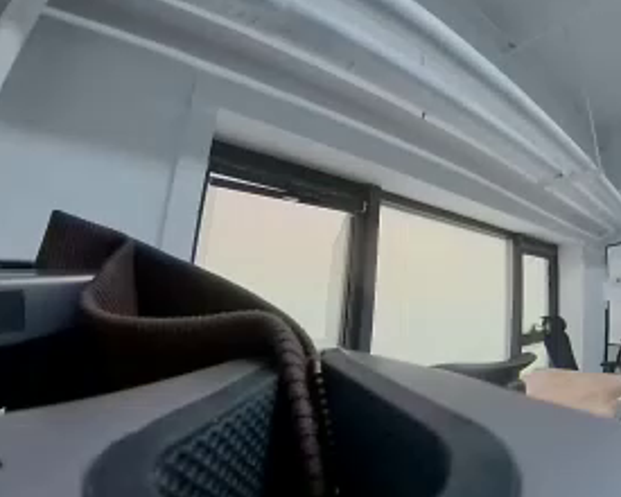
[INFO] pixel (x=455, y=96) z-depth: 121 cm
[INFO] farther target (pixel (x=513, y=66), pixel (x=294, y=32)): pixel (x=513, y=66)
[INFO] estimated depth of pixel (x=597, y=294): 288 cm
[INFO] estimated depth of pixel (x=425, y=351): 204 cm
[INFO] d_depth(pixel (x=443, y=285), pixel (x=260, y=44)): 111 cm
